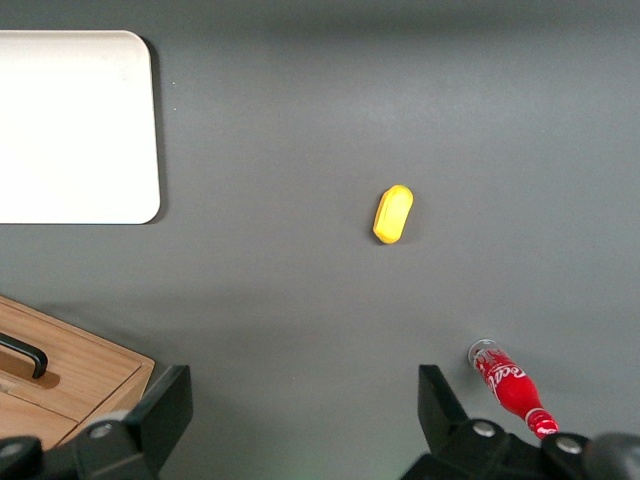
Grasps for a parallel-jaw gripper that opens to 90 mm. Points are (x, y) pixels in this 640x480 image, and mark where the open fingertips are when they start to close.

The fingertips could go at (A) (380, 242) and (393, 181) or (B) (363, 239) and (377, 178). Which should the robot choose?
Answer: A

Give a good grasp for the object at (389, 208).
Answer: [[370, 205], [409, 219]]

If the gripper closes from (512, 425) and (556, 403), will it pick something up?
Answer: Yes

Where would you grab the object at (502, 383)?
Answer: [[516, 418], [548, 404]]

